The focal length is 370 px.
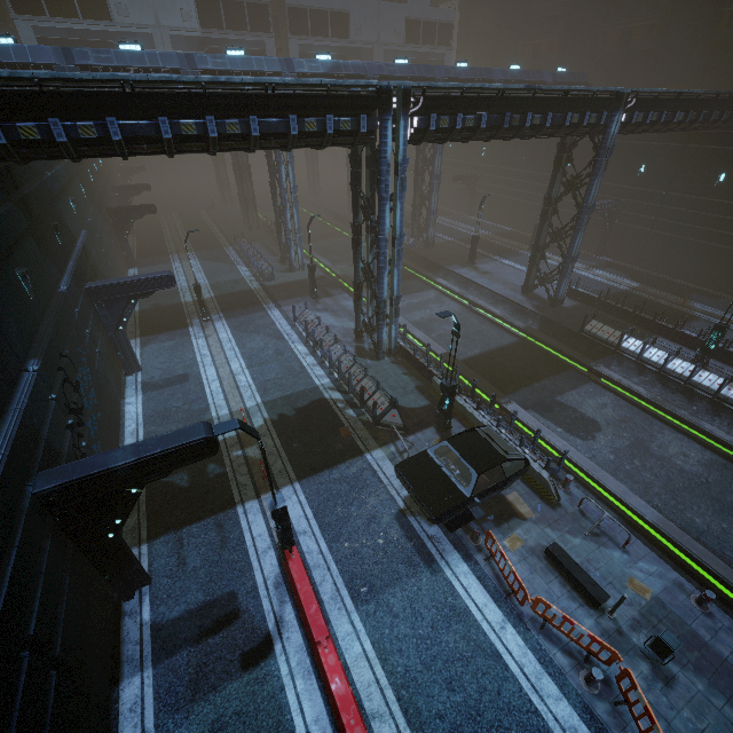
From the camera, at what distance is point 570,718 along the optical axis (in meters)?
8.30

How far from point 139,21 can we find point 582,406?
52.8m

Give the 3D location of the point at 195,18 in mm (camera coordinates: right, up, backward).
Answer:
(-17928, 36396, -38375)

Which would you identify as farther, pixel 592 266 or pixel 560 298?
pixel 592 266

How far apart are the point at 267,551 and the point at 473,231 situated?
3939 cm

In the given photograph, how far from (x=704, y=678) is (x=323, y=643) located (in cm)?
927

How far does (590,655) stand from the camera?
912 centimetres

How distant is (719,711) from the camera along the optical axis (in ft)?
27.5

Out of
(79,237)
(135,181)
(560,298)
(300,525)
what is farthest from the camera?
(135,181)

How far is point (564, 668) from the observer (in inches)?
356

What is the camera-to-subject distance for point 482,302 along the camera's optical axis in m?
27.0

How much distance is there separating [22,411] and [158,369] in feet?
39.4

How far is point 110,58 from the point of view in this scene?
1980cm

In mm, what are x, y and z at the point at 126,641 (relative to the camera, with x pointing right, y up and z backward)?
(-6250, -7175, -9547)

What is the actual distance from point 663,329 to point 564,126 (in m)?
13.2

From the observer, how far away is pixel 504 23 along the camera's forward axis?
171ft

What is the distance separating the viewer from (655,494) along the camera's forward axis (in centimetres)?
1438

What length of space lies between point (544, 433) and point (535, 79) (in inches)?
1296

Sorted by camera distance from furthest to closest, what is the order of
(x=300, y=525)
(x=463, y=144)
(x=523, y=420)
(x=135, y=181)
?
(x=135, y=181)
(x=463, y=144)
(x=523, y=420)
(x=300, y=525)

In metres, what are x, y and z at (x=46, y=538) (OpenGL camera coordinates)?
(-6.70, -3.61, -7.67)

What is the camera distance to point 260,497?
13109 mm

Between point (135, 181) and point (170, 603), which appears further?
point (135, 181)

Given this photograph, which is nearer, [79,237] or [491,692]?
[491,692]
